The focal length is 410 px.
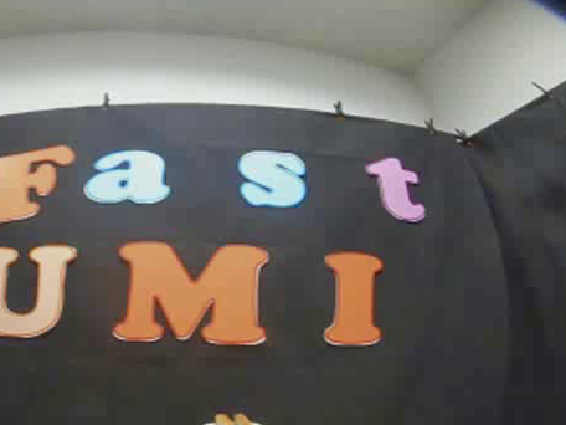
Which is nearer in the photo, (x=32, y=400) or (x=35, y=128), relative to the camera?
(x=32, y=400)

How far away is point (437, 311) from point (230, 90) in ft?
3.560

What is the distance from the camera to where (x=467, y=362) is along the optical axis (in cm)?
109.2

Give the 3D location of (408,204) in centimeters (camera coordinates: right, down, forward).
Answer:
(39.9, -4.9, 124.4)

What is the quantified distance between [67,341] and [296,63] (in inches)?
57.41

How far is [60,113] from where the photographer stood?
1.135m

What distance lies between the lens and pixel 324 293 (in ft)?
3.499

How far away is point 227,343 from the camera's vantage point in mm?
959

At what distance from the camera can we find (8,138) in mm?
1064

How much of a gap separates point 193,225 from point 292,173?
13.45 inches

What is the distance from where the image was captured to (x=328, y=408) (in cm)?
95.4

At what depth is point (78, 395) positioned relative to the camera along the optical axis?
0.820 m

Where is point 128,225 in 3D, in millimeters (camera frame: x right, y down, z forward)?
(-405, 32, 1023)

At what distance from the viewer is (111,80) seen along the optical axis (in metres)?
1.377

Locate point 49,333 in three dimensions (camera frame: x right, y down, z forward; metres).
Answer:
(-0.590, 0.343, 0.864)

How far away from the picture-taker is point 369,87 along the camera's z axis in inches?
65.13

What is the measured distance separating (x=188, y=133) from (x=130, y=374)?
0.798 meters

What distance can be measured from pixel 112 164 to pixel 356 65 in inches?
47.35

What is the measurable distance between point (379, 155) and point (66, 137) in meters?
0.960

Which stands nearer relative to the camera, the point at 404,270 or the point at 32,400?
the point at 32,400
